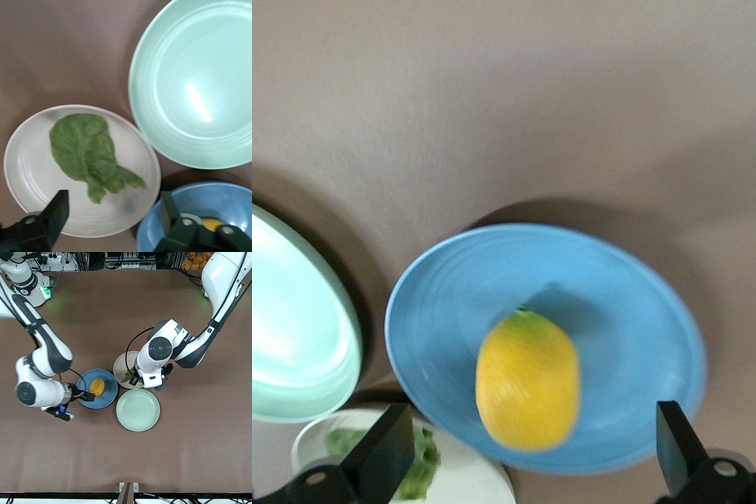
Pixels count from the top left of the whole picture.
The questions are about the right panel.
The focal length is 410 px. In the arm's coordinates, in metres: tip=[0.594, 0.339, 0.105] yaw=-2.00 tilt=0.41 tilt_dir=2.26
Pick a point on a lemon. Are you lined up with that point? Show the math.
Lemon: pixel (526, 380)
Going straight down, the gripper lands at: (573, 279)
Offset right in the picture: about -0.021 m
Offset up in the picture: about -0.040 m
Picture right, in the arm's axes = (cos(yaw), sin(yaw)) = (cos(-2.00), sin(-2.00)) = (-0.416, -0.909)
Picture up, in the arm's axes = (-sin(yaw), cos(yaw)) = (0.909, -0.416)
Move = offset right * picture right + offset up * picture up = -0.021 * (-0.416, -0.909) + (-0.040) * (0.909, -0.416) = (-0.028, 0.036) m
Goal = tip + move = (0.594, 0.339) + (-0.028, 0.036) = (0.566, 0.375) m
Length of the move = sqrt((-0.028)^2 + 0.036^2) = 0.046 m
Lined up (within 0.02 m)? 0.046 >= 0.02, so no
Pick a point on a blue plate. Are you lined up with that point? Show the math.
Blue plate: pixel (625, 320)
Going straight down, the gripper lands at: (573, 279)
Offset right in the picture: about 0.032 m
Offset up in the picture: about -0.026 m
Picture right, in the arm's axes = (cos(yaw), sin(yaw)) = (cos(-2.00), sin(-2.00)) = (-0.416, -0.909)
Picture up, in the arm's axes = (-sin(yaw), cos(yaw)) = (0.909, -0.416)
Move = offset right * picture right + offset up * picture up = 0.032 * (-0.416, -0.909) + (-0.026) * (0.909, -0.416) = (-0.037, -0.018) m
Goal = tip + move = (0.594, 0.339) + (-0.037, -0.018) = (0.557, 0.321) m
Length of the move = sqrt((-0.037)^2 + (-0.018)^2) = 0.041 m
Lined up (within 0.02 m)? 0.041 >= 0.02, so no
